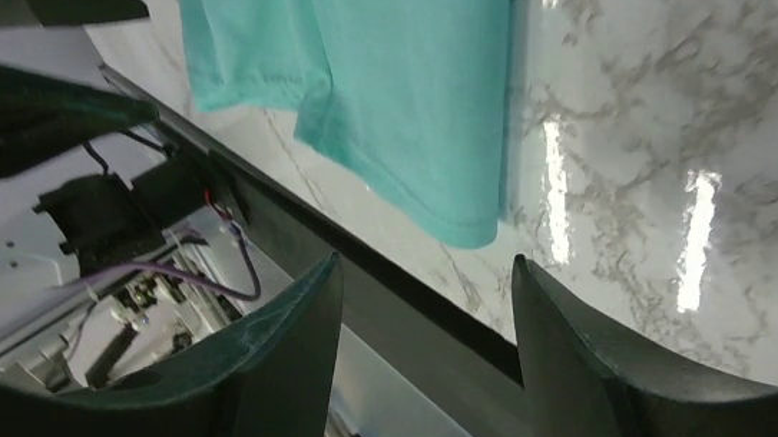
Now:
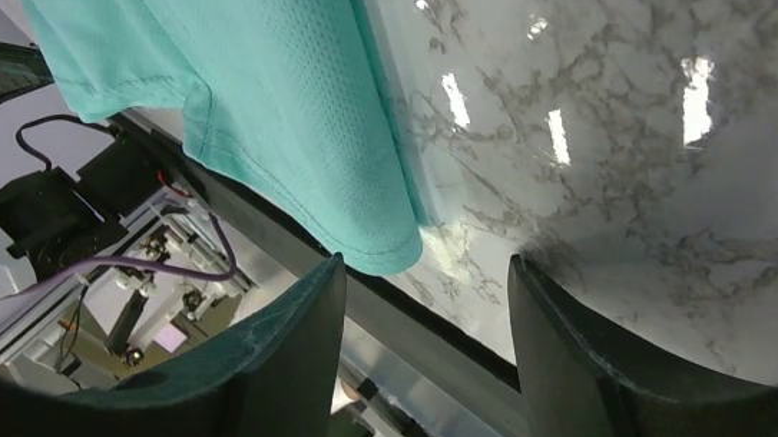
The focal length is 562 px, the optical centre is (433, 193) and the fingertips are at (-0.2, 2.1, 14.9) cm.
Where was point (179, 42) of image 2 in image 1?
[327, 41]
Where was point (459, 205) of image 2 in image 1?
[543, 186]
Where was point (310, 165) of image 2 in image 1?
[432, 139]
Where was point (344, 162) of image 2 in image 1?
[466, 133]
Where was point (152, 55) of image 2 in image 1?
[291, 54]
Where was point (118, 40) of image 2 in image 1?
[258, 42]
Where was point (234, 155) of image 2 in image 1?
[342, 143]
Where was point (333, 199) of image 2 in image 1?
[445, 170]
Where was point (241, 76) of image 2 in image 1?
[383, 68]
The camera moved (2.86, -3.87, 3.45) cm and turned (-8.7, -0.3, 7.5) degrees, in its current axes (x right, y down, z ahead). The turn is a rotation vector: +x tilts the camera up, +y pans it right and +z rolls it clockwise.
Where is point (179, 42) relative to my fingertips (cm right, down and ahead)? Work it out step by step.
Match in image 1: (327, 41)
Lens distortion: small
Corrected for the turn = (327, 41) rotated by (8.7, 0.3, -7.5) degrees = (299, -39)
Disparity in x = 299 - 179 = 120 px
Pixels from centre = 299 - 433 = -134 px
Depth = (focal length × move right - pixels from centre × move ahead) / disparity = (562 × 2.86 - (-134) × 3.45) / 120 = (1607.32 - (-462.3)) / 120 = 2069.62 / 120 = 17.2 cm
Right of the camera = (x - centre x) × depth / focal length = (179 - 433) × 17.2 / 562 = -7.8 cm
Down from the camera = (y - centre y) × depth / focal length = (42 - 193) × 17.2 / 562 = -4.6 cm
From the fingertips = (right, down, depth) - fingertips = (-7.8, -4.6, 17.2) - (-0.2, 2.1, 14.9) = (-7.6, -6.7, 2.3) cm
Would the fingertips close on that exact spot? no
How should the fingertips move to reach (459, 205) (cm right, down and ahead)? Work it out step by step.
Match in image 1: (543, 186)
Lens distortion: small
Corrected for the turn = (543, 186) rotated by (8.7, 0.3, -7.5) degrees = (540, 85)
Disparity in y = 85 - 205 = -120 px
Pixels from centre = 85 - 193 = -108 px
Depth = (focal length × move down - pixels from centre × move ahead) / disparity = (562 × (-3.87) - (-108) × 3.45) / (-120) = (-2174.94 - (-372.6)) / (-120) = -1802.34 / (-120) = 15.0 cm
Right of the camera = (x - centre x) × depth / focal length = (459 - 433) × 15.0 / 562 = 0.7 cm
Down from the camera = (y - centre y) × depth / focal length = (205 - 193) × 15.0 / 562 = 0.3 cm
From the fingertips = (right, down, depth) - fingertips = (0.7, 0.3, 15.0) - (-0.2, 2.1, 14.9) = (0.9, -1.8, 0.1) cm
Would the fingertips close on that exact spot? maybe
